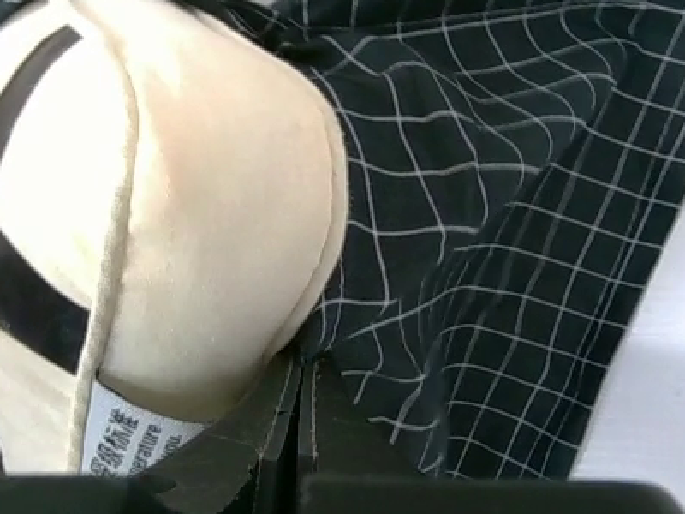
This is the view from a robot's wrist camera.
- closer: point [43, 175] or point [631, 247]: point [43, 175]
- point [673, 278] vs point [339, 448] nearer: point [339, 448]
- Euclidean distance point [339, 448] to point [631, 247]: 20.2 centimetres
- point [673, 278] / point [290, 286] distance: 18.7 centimetres
